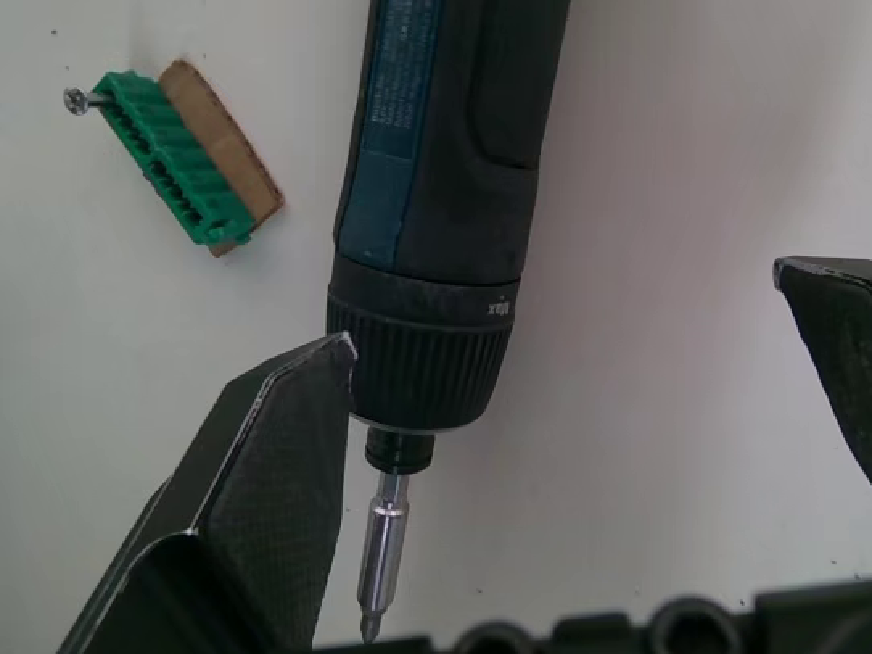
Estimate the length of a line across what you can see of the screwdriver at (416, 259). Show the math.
Physical size: about 3.5 cm
Opposite edges: (335, 245), (520, 277)
Size in pixels = sqrt((520 - 335)^2 + (277 - 245)^2) = 188 px
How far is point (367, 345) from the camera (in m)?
0.116
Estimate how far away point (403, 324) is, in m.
0.113
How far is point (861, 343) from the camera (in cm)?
7.9
